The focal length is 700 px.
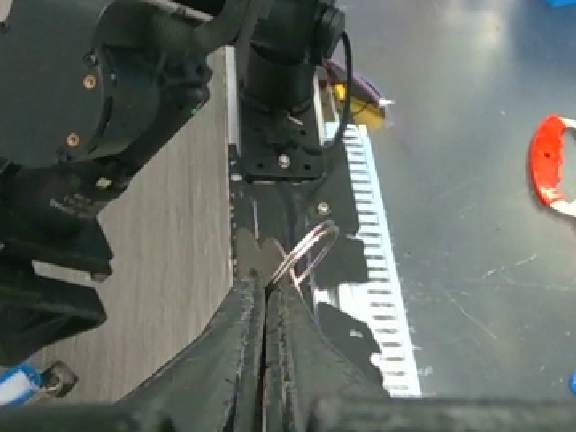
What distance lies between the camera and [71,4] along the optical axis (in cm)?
23.5

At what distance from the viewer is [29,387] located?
0.444 meters

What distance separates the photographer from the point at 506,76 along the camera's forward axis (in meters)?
0.718

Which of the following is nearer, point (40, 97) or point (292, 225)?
point (40, 97)

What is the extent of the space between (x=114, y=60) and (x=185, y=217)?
309 millimetres

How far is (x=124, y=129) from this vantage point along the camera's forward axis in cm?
26.2

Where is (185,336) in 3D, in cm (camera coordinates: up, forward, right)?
(-8.5, 48.8, -7.2)

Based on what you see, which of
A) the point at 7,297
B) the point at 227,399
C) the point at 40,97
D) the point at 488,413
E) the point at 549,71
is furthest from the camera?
the point at 549,71

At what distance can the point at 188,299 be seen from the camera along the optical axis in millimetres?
508

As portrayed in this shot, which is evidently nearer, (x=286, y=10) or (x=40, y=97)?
(x=40, y=97)

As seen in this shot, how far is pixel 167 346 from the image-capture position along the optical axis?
0.482 meters

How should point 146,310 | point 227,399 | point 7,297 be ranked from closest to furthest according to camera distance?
point 227,399
point 7,297
point 146,310

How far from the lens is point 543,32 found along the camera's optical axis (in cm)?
77.4

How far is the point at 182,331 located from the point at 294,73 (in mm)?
238

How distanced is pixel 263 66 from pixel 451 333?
0.266 meters

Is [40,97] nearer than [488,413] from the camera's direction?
No

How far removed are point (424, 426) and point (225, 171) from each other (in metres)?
0.558

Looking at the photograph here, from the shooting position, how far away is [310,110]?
2.066 ft

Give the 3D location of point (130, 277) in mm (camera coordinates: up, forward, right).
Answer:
(-45, 511, -116)

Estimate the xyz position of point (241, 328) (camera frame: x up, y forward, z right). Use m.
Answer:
(-0.018, 0.111, -0.007)

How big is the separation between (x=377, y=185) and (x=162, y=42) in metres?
0.347

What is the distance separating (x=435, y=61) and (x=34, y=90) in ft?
1.781

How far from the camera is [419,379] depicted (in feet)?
1.620
